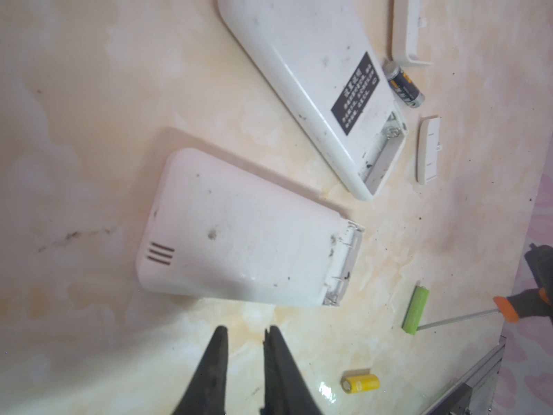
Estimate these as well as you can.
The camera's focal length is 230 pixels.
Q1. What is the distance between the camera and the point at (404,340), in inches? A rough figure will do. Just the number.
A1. 10

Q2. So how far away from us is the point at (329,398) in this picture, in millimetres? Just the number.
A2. 191

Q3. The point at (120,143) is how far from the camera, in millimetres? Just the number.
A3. 79

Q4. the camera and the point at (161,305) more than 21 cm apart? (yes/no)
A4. No.

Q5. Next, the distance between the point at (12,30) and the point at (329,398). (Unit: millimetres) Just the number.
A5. 260

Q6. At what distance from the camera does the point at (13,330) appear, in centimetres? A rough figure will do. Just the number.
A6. 7

